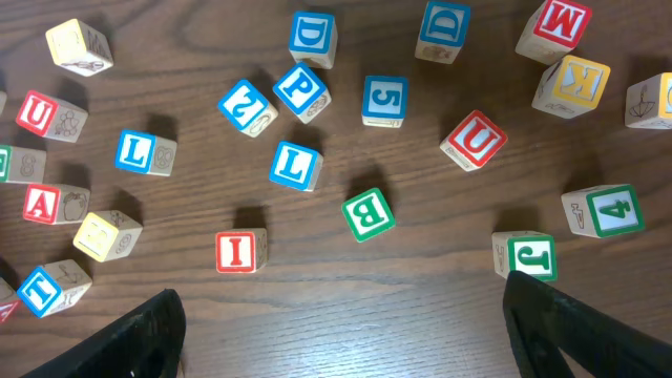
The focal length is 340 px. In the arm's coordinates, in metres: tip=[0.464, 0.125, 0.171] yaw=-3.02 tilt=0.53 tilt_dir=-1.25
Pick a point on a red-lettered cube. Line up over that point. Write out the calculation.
Red-lettered cube: pixel (477, 140)
Spot straight below the gripper: (359, 251)
Error right in the picture ≈ 0.082 m
Error up in the picture ≈ 0.080 m
Picture right, in the arm's axes = (cos(yaw), sin(yaw)) = (cos(-3.02), sin(-3.02)) = (-0.993, -0.121)
Picture up, in the arm's axes = (-sin(yaw), cos(yaw)) = (0.121, -0.993)
Move = error right × picture right + error up × picture up = 0.082 × (-0.993, -0.121) + 0.080 × (0.121, -0.993) = (-0.072, -0.089) m
Goal = tip + move = (0.464, 0.125) + (-0.072, -0.089) = (0.392, 0.036) m
Distance to move = √((-0.072)² + (-0.089)²) = 0.114 m
Lined up before the move (within 0.02 m)? 0.114 ≥ 0.02, so no
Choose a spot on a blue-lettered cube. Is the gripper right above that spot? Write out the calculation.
Blue-lettered cube: pixel (299, 88)
Spot straight below the gripper: (359, 251)
Error right in the picture ≈ -0.042 m
Error up in the picture ≈ 0.120 m
Picture right, in the arm's axes = (cos(yaw), sin(yaw)) = (cos(-3.02), sin(-3.02)) = (-0.993, -0.121)
Picture up, in the arm's axes = (-sin(yaw), cos(yaw)) = (0.121, -0.993)
Move = error right × picture right + error up × picture up = -0.042 × (-0.993, -0.121) + 0.120 × (0.121, -0.993) = (0.056, -0.114) m
Goal = tip + move = (0.464, 0.125) + (0.056, -0.114) = (0.520, 0.011) m
Distance to move = √(0.056² + (-0.114)²) = 0.127 m
Lined up (within 0.02 m)? 0.127 ≥ 0.02, so no
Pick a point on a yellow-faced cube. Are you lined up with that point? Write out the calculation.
Yellow-faced cube: pixel (78, 43)
Spot straight below the gripper: (359, 251)
Error right in the picture ≈ -0.224 m
Error up in the picture ≈ 0.165 m
Picture right, in the arm's axes = (cos(yaw), sin(yaw)) = (cos(-3.02), sin(-3.02)) = (-0.993, -0.121)
Picture up, in the arm's axes = (-sin(yaw), cos(yaw)) = (0.121, -0.993)
Move = error right × picture right + error up × picture up = -0.224 × (-0.993, -0.121) + 0.165 × (0.121, -0.993) = (0.242, -0.137) m
Goal = tip + move = (0.464, 0.125) + (0.242, -0.137) = (0.706, -0.012) m
Distance to move = √(0.242² + (-0.137)²) = 0.278 m
Lined up (within 0.02 m)? 0.278 ≥ 0.02, so no
